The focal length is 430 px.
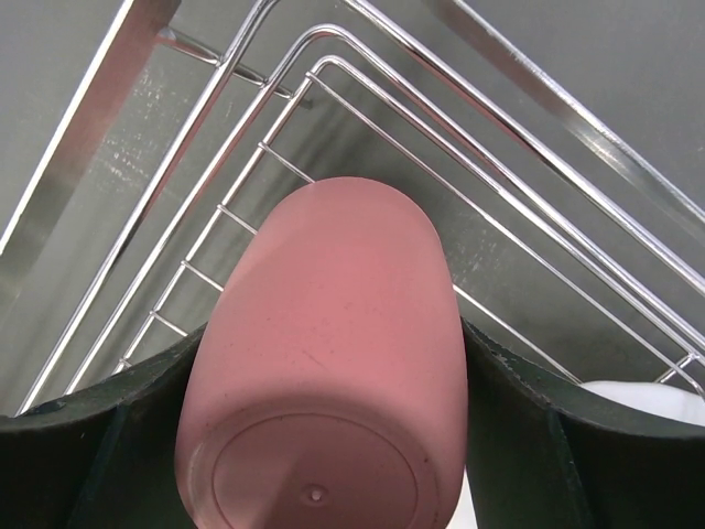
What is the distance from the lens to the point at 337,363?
0.264ft

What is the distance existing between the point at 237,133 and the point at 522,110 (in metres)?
0.118

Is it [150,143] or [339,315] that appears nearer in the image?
[339,315]

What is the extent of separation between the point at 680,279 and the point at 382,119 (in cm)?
15.4

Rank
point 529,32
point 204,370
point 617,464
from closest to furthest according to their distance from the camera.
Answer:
point 617,464 < point 204,370 < point 529,32

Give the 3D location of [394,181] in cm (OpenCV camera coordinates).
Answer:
(1.8, -3.7, 18.7)

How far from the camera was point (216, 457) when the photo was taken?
80 mm

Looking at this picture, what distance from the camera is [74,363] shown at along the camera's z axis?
8.88 inches

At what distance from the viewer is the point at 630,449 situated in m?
0.052

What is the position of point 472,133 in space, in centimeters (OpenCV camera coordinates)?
(5.0, -5.6, 17.9)

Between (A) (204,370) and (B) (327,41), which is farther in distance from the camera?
(B) (327,41)

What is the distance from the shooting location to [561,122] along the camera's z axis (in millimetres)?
176

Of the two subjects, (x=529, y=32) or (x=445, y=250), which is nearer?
(x=529, y=32)

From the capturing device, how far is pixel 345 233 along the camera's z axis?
115 millimetres

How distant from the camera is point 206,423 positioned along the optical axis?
0.257 feet

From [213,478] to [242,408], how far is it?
0.018 metres

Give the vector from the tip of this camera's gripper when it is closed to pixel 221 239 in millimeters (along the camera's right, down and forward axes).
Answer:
(-56, -33, 49)

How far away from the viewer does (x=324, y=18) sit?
0.545ft

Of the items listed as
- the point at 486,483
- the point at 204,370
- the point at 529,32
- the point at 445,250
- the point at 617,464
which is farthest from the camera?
the point at 445,250

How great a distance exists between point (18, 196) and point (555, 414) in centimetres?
23.1

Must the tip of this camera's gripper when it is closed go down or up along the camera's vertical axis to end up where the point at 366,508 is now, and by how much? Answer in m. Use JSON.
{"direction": "down", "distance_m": 0.027}

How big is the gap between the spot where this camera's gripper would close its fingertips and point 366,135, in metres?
0.083

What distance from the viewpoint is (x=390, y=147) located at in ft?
0.596

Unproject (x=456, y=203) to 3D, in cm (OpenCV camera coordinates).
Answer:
(4.6, -2.8, 18.9)

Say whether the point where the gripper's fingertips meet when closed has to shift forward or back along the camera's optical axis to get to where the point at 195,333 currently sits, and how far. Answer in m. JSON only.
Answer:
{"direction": "back", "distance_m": 0.026}

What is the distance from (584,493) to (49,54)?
0.228 meters

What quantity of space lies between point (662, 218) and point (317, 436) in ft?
0.612
